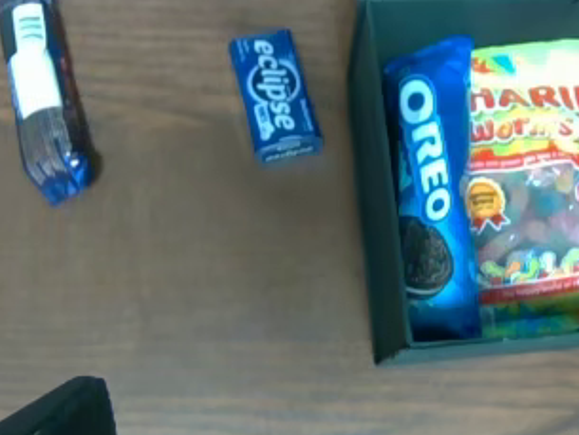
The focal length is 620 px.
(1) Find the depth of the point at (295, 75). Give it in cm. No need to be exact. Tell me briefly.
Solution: The point at (295, 75) lies at roughly 36 centimetres from the camera.
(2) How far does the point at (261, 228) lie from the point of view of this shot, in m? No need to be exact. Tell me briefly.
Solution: The point at (261, 228) appears at a camera distance of 0.36 metres.
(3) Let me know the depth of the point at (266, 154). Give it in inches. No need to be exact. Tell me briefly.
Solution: From the viewpoint of this photo, the point at (266, 154) is 14 inches away.
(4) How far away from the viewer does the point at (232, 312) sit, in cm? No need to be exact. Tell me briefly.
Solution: From the lens, the point at (232, 312) is about 35 centimetres away.
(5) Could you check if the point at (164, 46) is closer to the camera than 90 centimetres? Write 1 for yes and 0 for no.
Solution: 1
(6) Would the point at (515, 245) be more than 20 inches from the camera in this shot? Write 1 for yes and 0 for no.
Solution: 0
